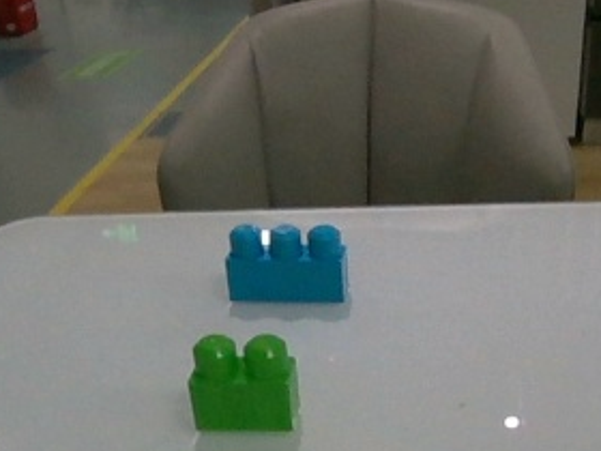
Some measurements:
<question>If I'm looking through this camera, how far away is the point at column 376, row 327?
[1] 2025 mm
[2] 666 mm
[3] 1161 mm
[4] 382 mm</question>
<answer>2</answer>
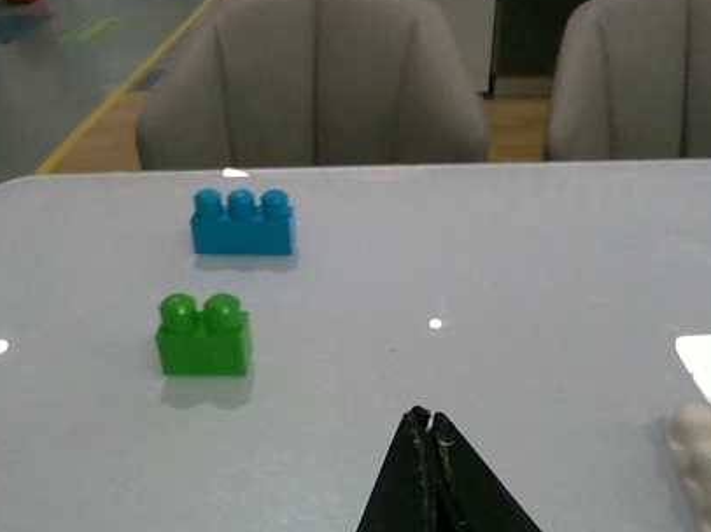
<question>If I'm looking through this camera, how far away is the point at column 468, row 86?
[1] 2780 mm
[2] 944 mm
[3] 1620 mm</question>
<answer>2</answer>
